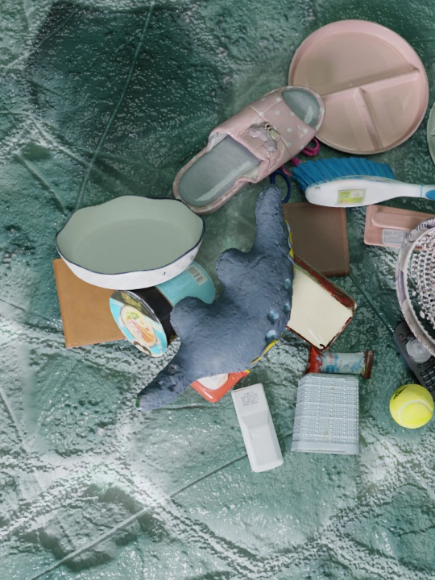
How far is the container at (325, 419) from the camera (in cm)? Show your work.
Edge pixels: (324, 373), (324, 453)
Actual span ≈ 11.5 cm
Span in the image = 453 - 373 = 80 px
Focal length ≈ 740 px
Depth = focal length × actual span / span in the image = 740 × 11.5 / 80 = 106.4 cm
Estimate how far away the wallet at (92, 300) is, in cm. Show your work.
Edge pixels: (61, 258), (75, 347)
Actual span ≈ 13.1 cm
Span in the image = √((75 - 61)² + (347 - 258)²) = 90 px
Depth = focal length × actual span / span in the image = 740 × 13.1 / 90 = 107.7 cm
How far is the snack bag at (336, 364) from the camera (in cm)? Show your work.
Edge pixels: (308, 358), (372, 365)
Actual span ≈ 9.7 cm
Span in the image = √((372 - 308)² + (365 - 358)²) = 64 px
Depth = focal length × actual span / span in the image = 740 × 9.7 / 64 = 112.2 cm
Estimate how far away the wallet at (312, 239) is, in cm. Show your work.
Edge pixels: (326, 206), (326, 276)
Actual span ≈ 10.7 cm
Span in the image = 276 - 206 = 70 px
Depth = focal length × actual span / span in the image = 740 × 10.7 / 70 = 113.1 cm
